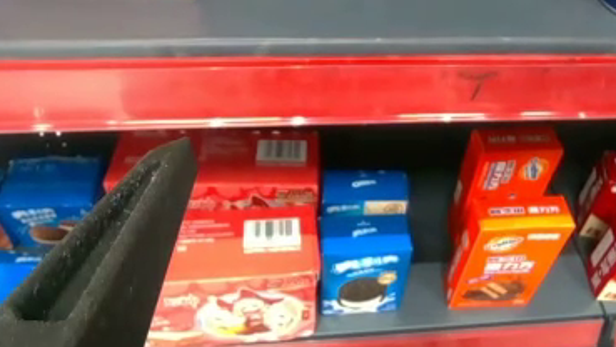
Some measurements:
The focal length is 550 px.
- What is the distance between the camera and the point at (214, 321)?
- about 0.576 meters
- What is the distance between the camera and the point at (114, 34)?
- about 0.326 meters
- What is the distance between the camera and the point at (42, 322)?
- about 0.083 meters
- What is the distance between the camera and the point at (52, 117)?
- about 0.330 meters
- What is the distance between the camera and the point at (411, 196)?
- about 0.747 meters
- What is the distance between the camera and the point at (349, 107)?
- about 0.326 meters
